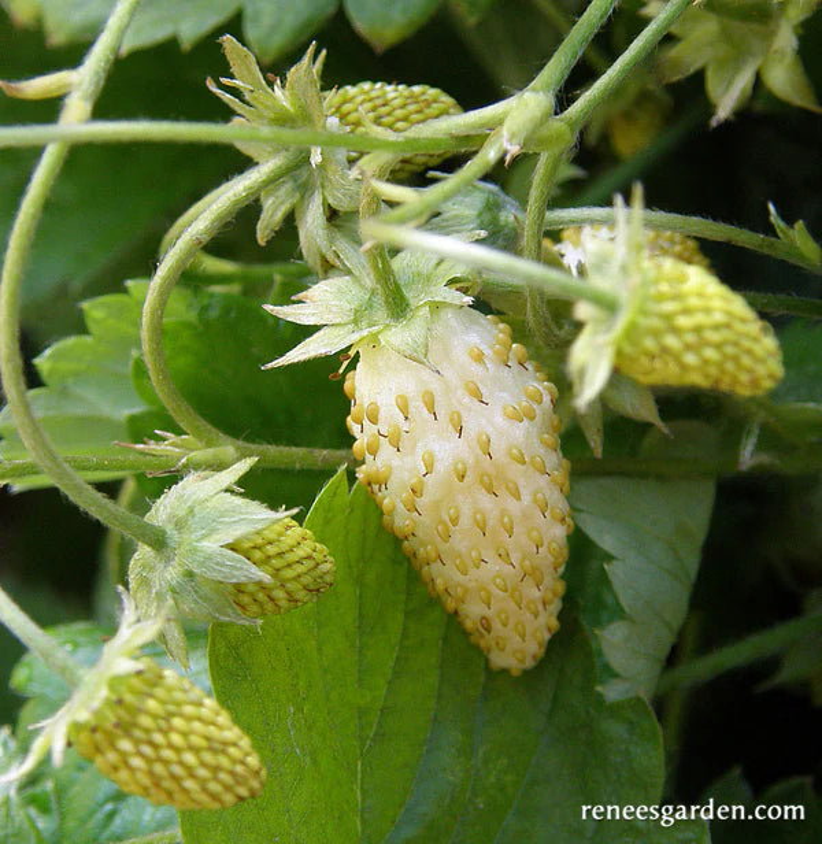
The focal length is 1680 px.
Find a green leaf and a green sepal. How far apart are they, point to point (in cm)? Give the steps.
Green leaf: pixel (419, 720), depth ≈ 9.1 cm
Green sepal: pixel (370, 310), depth ≈ 8.4 cm
Offset across the image ≈ 2.2 cm
Depth offset = 9.1 - 8.4 = 0.7 cm
Straight-line distance = sqrt(offset across the image^2 + depth offset^2) = sqrt(2.2^2 + 0.7^2) = 2.3 cm
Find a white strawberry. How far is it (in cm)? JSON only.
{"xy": [455, 445], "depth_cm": 8.3}
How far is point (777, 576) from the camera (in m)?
0.118
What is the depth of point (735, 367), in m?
0.071
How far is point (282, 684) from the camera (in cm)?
8.6
